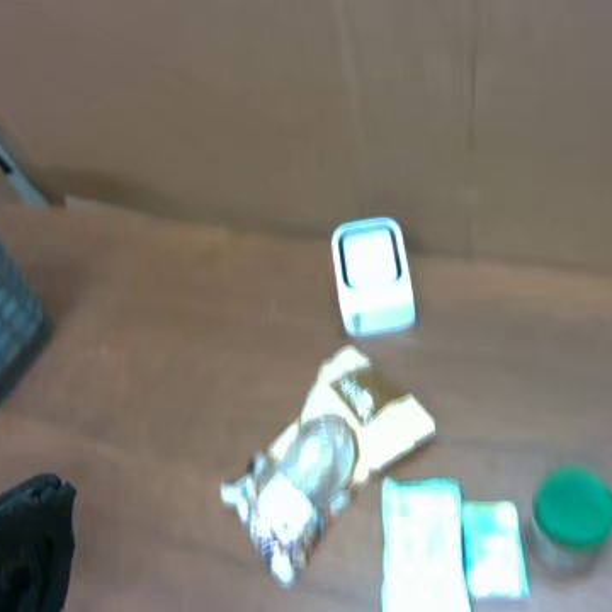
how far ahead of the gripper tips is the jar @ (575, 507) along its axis 27 centimetres.
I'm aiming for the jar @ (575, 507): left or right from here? Right.
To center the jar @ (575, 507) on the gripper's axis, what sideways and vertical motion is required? Right by 17 centimetres, down by 27 centimetres.
